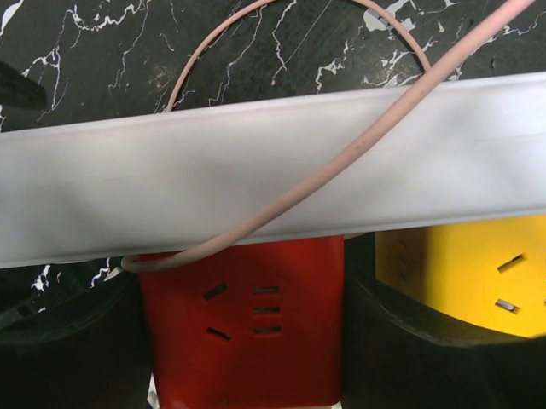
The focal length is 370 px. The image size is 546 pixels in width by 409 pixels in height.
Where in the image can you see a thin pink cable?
[331, 162]

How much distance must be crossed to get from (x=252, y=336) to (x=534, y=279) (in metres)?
0.08

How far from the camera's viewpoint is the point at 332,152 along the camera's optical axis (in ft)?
0.26

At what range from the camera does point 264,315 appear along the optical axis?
0.10m

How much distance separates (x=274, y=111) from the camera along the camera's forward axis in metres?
0.08

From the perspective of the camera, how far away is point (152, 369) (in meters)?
0.11

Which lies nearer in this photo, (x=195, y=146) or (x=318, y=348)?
(x=195, y=146)

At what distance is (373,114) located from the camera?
7.6 centimetres

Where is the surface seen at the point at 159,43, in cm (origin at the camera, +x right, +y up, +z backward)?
(-6.8, 9.6, -21.7)

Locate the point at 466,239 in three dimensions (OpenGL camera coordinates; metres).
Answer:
(0.052, -0.010, -0.102)

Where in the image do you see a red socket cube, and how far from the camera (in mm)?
[241, 332], 103 mm

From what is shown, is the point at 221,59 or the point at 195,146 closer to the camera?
the point at 195,146

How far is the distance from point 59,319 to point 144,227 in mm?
25

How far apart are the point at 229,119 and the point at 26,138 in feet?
0.14

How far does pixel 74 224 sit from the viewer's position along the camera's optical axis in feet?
0.25

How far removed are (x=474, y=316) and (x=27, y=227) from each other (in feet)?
0.38

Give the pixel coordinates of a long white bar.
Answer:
[143, 200]

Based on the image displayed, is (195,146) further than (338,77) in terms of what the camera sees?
No

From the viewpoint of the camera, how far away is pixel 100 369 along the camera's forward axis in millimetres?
74

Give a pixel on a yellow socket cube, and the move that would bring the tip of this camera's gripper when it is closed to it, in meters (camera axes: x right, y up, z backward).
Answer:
[519, 273], offset (0.078, 0.002, 0.046)

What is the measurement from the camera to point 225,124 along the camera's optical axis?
0.08m
